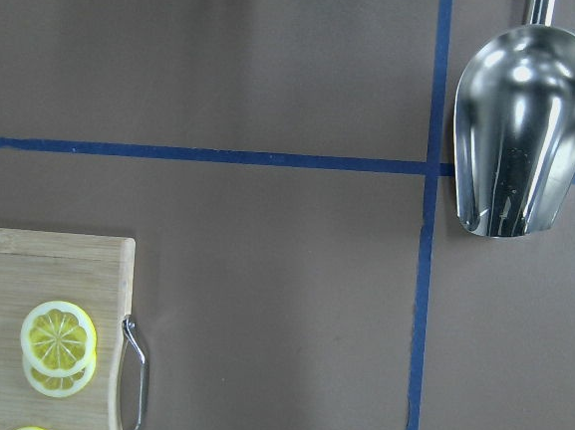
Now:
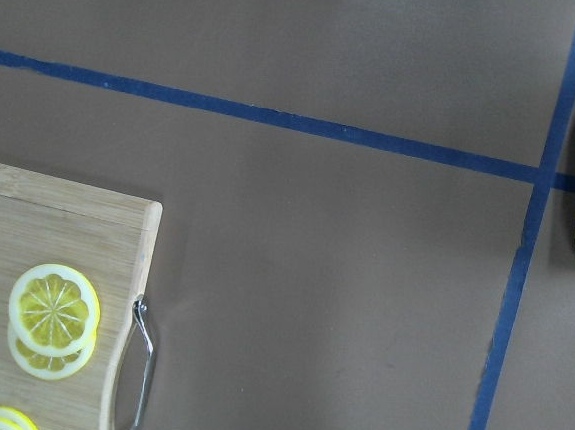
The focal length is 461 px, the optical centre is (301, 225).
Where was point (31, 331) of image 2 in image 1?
[42, 359]
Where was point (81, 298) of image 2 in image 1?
[79, 325]
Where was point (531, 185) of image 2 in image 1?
[423, 176]
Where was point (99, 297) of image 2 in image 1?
[93, 322]
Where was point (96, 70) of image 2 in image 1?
[64, 139]
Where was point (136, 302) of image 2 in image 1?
[124, 321]
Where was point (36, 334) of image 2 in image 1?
[46, 361]
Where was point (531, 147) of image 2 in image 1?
[417, 147]
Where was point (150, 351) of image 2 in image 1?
[143, 360]
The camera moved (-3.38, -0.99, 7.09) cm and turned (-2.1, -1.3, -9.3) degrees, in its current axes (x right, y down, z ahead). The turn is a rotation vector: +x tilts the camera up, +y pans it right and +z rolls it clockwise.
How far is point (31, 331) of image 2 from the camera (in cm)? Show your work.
In image 1: (42, 359)
Lens distortion: small
Corrected for the turn = (42, 359) rotated by (2.1, 1.3, 9.3) degrees = (41, 298)
Disparity in y = 298 − 331 = -33 px
Pixels from centre = 298 − 225 = 73 px
Depth = (focal length × move down − pixels from centre × move ahead) / disparity = (461 × (-0.99) − 73 × 7.09) / (-33) = (-456.39 − 517.57) / (-33) = -973.96 / (-33) = 29.5 cm
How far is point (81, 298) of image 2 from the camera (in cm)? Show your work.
In image 1: (79, 325)
Lens distortion: small
Corrected for the turn = (79, 325) rotated by (2.1, 1.3, 9.3) degrees = (81, 271)
Disparity in y = 271 − 298 = -27 px
Pixels from centre = 271 − 225 = 46 px
Depth = (focal length × move down − pixels from centre × move ahead) / disparity = (461 × (-0.99) − 46 × 7.09) / (-27) = (-456.39 − 326.14) / (-27) = -782.53 / (-27) = 29.0 cm
